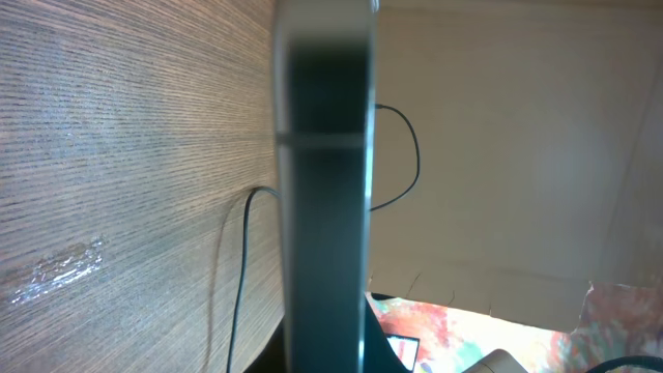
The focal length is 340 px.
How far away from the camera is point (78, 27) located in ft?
0.445

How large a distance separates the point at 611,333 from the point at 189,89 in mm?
2704

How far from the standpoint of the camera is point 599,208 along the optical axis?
0.767 metres

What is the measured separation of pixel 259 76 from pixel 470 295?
0.799 metres

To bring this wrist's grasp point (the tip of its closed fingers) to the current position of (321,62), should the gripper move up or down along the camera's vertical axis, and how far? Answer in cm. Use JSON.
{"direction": "up", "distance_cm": 5.1}

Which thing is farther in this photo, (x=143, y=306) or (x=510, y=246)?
(x=510, y=246)

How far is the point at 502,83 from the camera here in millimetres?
761

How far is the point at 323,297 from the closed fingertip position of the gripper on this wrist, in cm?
4.3

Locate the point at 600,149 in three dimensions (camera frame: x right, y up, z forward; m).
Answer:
(0.602, 0.085, 0.746)

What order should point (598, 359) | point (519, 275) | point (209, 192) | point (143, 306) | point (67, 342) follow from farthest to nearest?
point (598, 359), point (519, 275), point (209, 192), point (143, 306), point (67, 342)

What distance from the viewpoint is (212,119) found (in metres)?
0.241

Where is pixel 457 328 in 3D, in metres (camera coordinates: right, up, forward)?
(0.809, -0.913, 2.158)

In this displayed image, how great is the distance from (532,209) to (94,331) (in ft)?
2.843

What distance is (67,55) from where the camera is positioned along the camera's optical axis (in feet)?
0.438

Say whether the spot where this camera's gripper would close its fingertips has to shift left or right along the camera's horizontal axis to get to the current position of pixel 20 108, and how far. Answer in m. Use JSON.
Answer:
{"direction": "left", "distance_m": 0.112}

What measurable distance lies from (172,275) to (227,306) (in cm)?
10.6

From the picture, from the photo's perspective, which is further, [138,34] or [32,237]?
[138,34]

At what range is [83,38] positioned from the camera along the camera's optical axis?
0.139 meters

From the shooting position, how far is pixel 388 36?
79.2cm

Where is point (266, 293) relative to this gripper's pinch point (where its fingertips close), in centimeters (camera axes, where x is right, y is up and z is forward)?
(-8.1, -10.0, 32.6)

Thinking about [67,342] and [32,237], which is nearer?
[32,237]

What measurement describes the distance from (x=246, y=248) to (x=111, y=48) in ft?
0.726

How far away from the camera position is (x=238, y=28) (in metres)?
0.252

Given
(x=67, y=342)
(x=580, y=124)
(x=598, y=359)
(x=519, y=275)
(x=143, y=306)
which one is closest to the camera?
(x=67, y=342)

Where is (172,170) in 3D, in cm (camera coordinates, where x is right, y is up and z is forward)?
(-9.9, 1.1, 20.8)

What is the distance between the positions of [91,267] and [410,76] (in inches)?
30.17

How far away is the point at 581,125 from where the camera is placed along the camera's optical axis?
74.5cm
